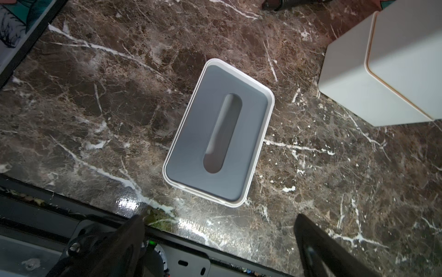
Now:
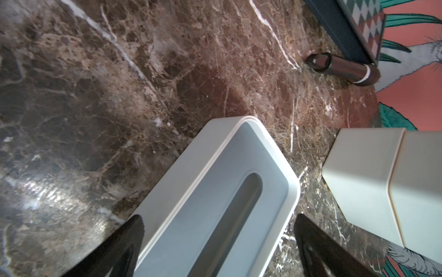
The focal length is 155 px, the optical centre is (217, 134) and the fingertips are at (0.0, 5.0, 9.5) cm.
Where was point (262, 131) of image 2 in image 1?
[224, 64]
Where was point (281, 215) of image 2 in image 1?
[264, 115]
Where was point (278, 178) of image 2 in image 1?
[254, 93]
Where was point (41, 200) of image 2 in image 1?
[129, 142]
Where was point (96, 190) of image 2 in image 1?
[150, 134]
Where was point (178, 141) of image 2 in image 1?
[184, 98]
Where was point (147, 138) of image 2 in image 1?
[166, 101]
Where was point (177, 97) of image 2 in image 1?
[175, 73]
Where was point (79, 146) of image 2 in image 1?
[136, 114]
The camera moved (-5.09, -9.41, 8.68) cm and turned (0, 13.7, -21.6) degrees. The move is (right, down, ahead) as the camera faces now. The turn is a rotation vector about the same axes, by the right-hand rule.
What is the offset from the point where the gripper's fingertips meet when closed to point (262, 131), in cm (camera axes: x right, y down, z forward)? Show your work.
Same point in image 1: (224, 64)
Lens distortion: small, but non-square pixels can throw off triangulation
Estimated depth: about 14.7 cm
Right of the camera = (x - centre x) * depth / focal length = (262 - 217) * 14.7 / 155 = 4.3 cm
Down from the camera = (y - centre y) * depth / focal length = (131 - 134) * 14.7 / 155 = -0.3 cm
From the fingertips = (right, down, depth) - fingertips = (4.3, -0.3, 14.7) - (0.0, 5.0, 9.5) = (4.3, -5.3, 5.2) cm
Between the fingers? no
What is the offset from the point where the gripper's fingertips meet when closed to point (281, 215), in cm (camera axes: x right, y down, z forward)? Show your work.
Same point in image 1: (264, 115)
Lens distortion: small, but non-square pixels can throw off triangulation
Estimated depth: about 17.4 cm
Right of the camera: about 7.3 cm
Down from the camera: about 8.5 cm
From the fingertips = (right, down, depth) - fingertips = (7.3, 8.5, 17.4) - (0.0, 5.0, 9.5) = (7.3, 3.5, 7.9) cm
Between the fingers? no
